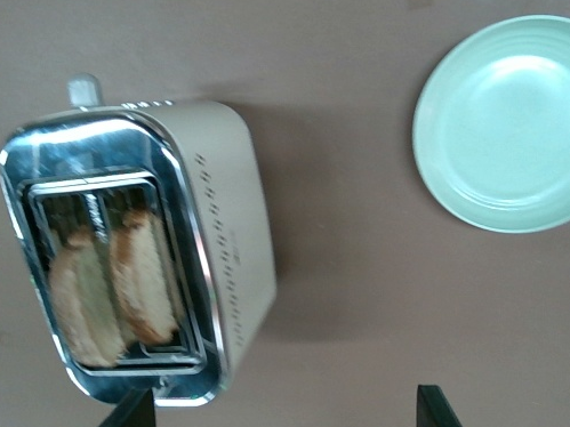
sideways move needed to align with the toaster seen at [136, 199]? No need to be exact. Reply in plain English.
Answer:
Something like 121 mm to the left.
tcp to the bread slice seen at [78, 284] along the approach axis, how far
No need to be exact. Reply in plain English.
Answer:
Looks like 145 mm.
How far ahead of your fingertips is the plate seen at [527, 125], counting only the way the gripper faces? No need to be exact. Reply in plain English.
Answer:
About 274 mm along the axis.
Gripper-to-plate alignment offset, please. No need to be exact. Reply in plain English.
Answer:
Slide 213 mm to the right and 140 mm up.
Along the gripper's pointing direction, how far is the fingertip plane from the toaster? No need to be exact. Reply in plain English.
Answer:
Approximately 164 mm.
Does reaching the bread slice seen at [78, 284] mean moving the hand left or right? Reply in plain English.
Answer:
Left, I think.
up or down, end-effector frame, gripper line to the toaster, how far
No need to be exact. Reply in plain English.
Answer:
Offset is 70 mm up.
